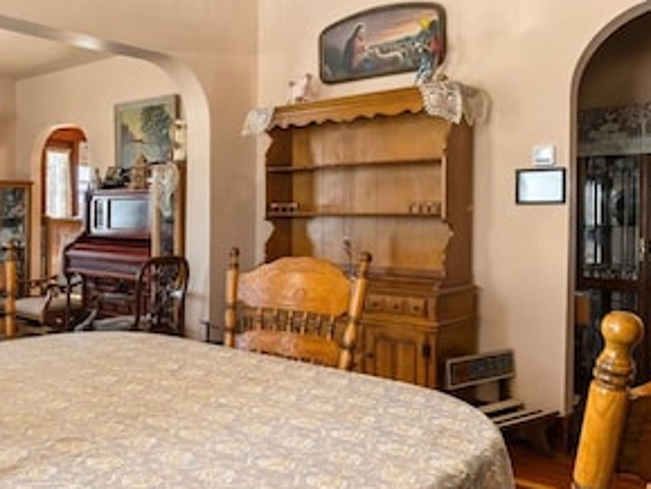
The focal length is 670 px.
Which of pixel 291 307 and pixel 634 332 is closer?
pixel 634 332

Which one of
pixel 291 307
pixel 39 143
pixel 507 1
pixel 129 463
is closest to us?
pixel 129 463

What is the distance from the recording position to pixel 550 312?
3808 millimetres

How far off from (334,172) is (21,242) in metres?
4.43

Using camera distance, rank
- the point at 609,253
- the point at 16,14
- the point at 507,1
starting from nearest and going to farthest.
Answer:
the point at 16,14 < the point at 507,1 < the point at 609,253

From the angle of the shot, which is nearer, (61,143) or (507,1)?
(507,1)

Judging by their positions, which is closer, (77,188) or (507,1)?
(507,1)

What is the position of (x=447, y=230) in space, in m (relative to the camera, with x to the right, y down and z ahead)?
(0.64, -0.08, 3.96)

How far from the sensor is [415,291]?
12.1 feet

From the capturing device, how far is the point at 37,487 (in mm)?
968

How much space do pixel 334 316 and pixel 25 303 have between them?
4691mm

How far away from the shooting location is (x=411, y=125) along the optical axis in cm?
409

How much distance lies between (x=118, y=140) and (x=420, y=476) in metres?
5.66

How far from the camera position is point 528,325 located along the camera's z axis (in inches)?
153

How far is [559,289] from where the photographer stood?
3771mm

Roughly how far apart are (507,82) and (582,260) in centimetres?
175

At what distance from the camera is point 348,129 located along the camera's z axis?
434 cm

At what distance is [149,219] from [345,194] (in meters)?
1.97

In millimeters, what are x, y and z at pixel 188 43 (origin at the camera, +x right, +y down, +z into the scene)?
(-897, -1299, 4170)

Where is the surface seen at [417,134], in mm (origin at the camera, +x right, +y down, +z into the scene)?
(507, -655, 4074)

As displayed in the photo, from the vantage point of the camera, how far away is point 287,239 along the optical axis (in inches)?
179

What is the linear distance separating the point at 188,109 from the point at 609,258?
120 inches

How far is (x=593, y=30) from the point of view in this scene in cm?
361
